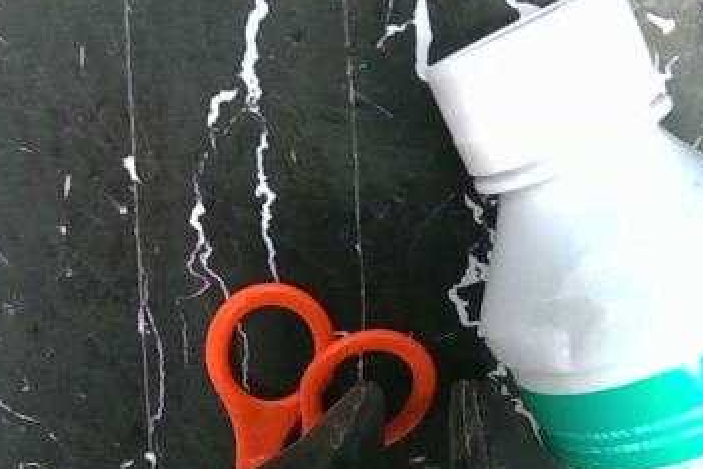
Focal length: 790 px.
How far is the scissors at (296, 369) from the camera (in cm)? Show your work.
Actual size ≈ 3.9 cm
Opposite edges: (216, 387), (419, 343)
Apparent size = √((419 − 216)² + (387 − 343)²) = 208 px
Depth = focal length × actual size / apparent size = 790 × 3.9 / 208 = 14.8 cm
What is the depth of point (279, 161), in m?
0.137
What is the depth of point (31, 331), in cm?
15.0
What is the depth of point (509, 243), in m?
0.108
